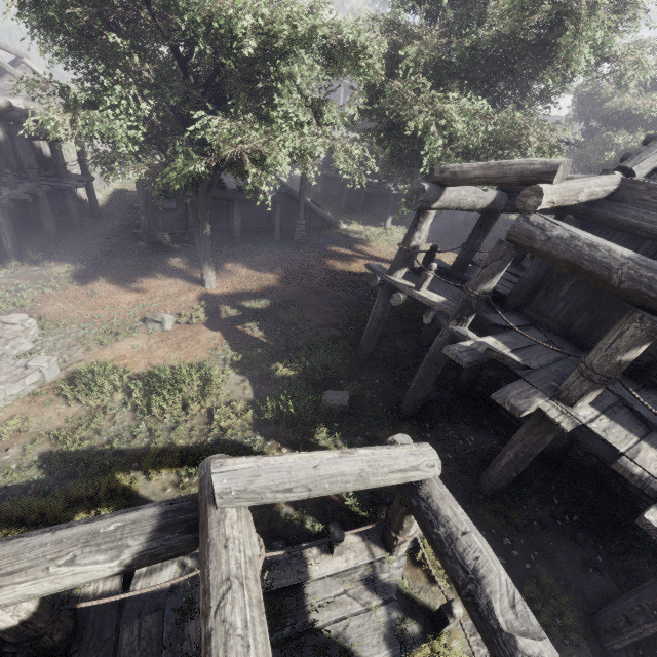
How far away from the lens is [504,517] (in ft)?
19.9

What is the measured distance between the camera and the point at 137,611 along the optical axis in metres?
4.26

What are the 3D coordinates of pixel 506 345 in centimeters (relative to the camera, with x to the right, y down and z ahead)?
(337, 32, 621)

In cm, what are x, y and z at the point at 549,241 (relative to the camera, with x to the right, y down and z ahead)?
(338, -132, 502)

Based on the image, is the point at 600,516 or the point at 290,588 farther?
the point at 600,516

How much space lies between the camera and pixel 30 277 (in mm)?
12469

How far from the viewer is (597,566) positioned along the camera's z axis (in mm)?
5594

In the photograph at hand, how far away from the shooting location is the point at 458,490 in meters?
6.47

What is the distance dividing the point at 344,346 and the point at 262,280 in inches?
235

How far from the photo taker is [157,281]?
43.3ft

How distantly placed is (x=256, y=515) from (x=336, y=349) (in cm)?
512

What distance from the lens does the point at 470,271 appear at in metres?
9.88

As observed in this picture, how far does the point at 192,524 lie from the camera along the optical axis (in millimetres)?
3160

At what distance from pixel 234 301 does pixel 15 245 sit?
934 cm

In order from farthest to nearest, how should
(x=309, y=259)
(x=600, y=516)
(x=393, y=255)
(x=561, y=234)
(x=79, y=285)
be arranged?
1. (x=393, y=255)
2. (x=309, y=259)
3. (x=79, y=285)
4. (x=600, y=516)
5. (x=561, y=234)

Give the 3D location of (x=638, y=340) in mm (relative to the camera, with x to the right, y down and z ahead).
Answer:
(4030, 154, 4277)

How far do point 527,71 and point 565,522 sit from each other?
517 inches

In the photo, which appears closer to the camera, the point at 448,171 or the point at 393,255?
the point at 448,171

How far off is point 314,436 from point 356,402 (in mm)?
1677

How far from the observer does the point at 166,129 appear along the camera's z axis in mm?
9141

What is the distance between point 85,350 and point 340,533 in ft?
28.3

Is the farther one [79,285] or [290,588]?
[79,285]

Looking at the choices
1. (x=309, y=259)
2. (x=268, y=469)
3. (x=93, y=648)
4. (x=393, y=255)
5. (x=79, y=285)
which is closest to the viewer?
(x=268, y=469)
